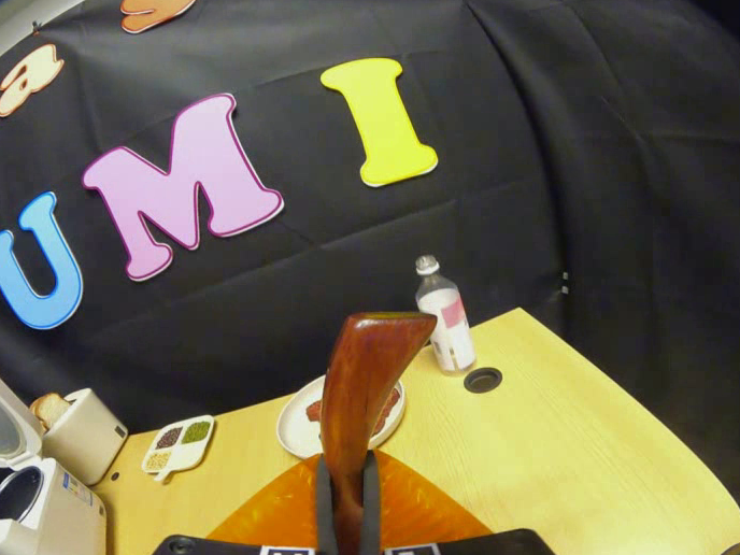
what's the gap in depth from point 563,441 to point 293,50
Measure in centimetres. 24.6 cm
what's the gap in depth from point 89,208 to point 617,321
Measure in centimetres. 11.6 cm
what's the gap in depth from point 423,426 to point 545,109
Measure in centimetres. 20.1 cm
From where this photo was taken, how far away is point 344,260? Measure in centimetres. 64.8 cm
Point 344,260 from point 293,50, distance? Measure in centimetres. 50.9 cm
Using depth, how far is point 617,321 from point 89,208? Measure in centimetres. 118.2 cm
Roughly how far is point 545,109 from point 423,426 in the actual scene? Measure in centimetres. 73.9 cm
